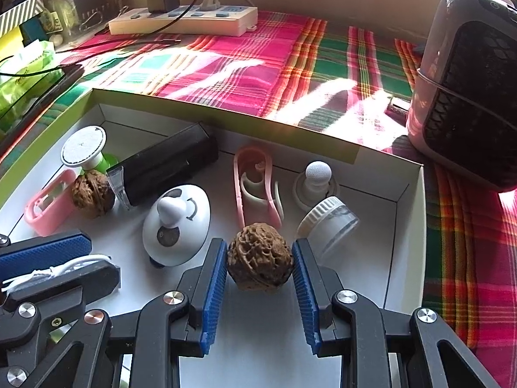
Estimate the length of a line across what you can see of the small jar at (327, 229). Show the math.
Real span: about 1.9 cm
Edges: (308, 212), (340, 241)
Apparent span = sqrt((340 - 308)^2 + (241 - 212)^2) = 43 px
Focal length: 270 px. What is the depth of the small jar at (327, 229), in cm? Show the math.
Depth = focal length * real span / apparent span = 270 * 1.9 / 43 = 11.9 cm
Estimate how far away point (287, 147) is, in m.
0.151
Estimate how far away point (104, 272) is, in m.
0.097
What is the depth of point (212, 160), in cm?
15.8
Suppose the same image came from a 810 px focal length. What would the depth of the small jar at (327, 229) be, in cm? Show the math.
Depth = focal length * real span / apparent span = 810 * 1.9 / 43 = 35.8 cm
